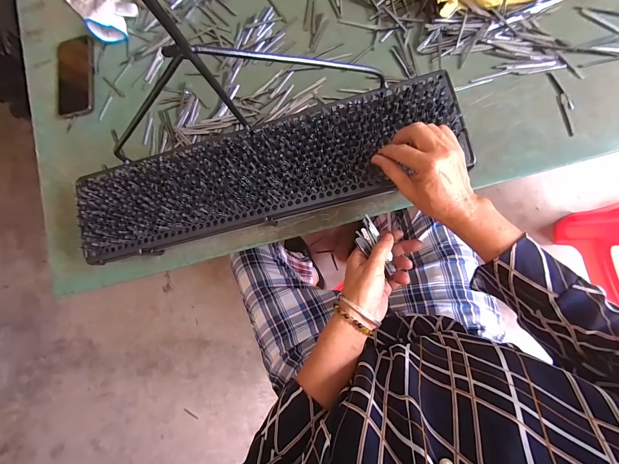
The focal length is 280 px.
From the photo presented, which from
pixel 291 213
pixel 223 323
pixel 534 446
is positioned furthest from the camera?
pixel 223 323

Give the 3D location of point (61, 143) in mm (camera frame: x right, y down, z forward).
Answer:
(-502, -180, 561)

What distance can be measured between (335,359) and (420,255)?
273mm

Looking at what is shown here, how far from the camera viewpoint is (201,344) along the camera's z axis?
44.23 inches

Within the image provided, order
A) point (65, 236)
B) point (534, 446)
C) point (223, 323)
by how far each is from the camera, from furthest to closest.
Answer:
point (223, 323)
point (65, 236)
point (534, 446)

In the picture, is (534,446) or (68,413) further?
(68,413)

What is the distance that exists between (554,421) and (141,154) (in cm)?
65.8

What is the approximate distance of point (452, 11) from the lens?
45.3 cm

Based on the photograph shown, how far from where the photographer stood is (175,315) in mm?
1179

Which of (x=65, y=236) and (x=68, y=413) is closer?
(x=65, y=236)

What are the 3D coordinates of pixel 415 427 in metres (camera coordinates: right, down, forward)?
(0.084, 0.154, 0.219)

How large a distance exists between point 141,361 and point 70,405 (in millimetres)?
427

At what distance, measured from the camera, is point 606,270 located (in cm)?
80.5

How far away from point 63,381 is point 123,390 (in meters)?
0.307

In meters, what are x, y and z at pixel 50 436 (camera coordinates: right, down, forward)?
(-1.109, 0.875, 1.186)

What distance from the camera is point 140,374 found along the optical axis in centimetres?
112.4

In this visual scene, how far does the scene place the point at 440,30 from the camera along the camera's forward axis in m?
0.457

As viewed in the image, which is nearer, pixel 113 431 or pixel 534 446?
pixel 534 446

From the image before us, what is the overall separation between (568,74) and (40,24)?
100.9 centimetres

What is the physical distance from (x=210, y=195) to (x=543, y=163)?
20.04 inches

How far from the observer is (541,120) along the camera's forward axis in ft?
1.413

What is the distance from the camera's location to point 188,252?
49.4 centimetres

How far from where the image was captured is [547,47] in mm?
435
